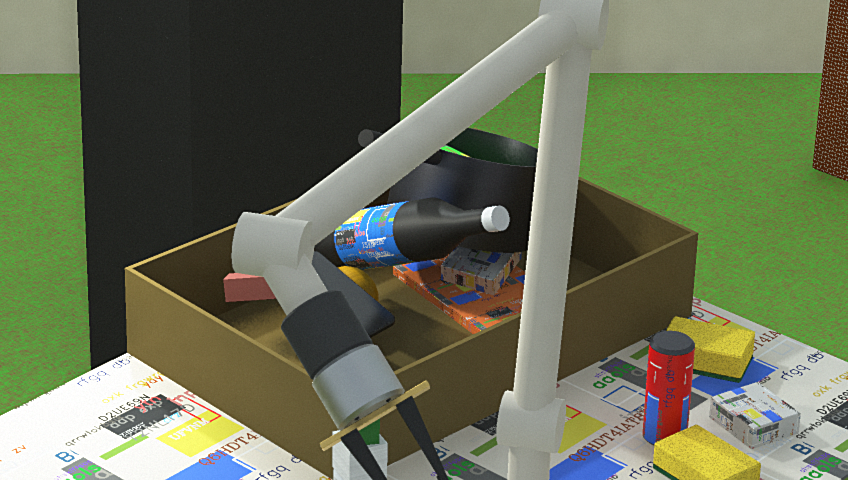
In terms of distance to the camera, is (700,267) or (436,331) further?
(700,267)

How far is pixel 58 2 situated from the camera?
5.996 meters

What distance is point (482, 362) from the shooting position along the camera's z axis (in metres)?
3.170

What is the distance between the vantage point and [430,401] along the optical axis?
3.128 m

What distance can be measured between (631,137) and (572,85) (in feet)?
10.031

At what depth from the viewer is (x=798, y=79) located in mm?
6154

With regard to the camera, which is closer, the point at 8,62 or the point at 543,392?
the point at 543,392

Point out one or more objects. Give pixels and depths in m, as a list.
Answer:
- can (668, 385): 3.119 m
- bottle (407, 233): 3.268 m

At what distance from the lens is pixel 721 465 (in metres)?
3.069

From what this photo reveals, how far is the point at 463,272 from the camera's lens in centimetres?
344.4

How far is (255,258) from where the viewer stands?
99.91 inches

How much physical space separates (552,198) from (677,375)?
0.366 meters

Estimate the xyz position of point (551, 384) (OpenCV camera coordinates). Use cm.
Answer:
(13.8, 15.6, 290.6)

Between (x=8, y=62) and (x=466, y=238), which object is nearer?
(x=466, y=238)

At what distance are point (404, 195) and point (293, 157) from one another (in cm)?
125.1

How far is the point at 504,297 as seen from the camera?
3440 millimetres

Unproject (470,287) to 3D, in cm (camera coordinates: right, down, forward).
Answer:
(6.0, 6.1, 345.4)

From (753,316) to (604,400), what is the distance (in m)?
1.973
